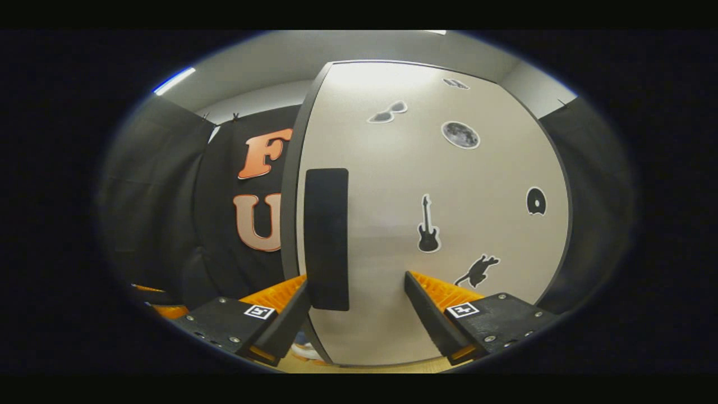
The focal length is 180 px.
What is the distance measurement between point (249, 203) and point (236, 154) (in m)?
0.22

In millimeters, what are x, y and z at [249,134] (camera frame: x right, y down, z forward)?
(-397, -293, 505)

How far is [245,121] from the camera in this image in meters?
0.51

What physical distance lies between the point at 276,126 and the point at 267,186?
256 mm

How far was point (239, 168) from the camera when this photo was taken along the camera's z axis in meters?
0.48

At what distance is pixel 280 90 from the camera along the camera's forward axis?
3.919 feet

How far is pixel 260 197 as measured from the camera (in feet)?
1.58

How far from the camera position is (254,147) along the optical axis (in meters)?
0.50

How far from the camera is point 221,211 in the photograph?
1.477 feet

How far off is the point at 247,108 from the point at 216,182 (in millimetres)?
1166

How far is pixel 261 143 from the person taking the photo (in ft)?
1.66

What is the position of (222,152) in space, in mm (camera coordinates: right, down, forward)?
(-495, -222, 474)

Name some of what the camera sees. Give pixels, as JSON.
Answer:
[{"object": "cabinet door", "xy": [437, 184]}]

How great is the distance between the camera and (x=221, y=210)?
1.475ft

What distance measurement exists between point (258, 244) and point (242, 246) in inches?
2.34
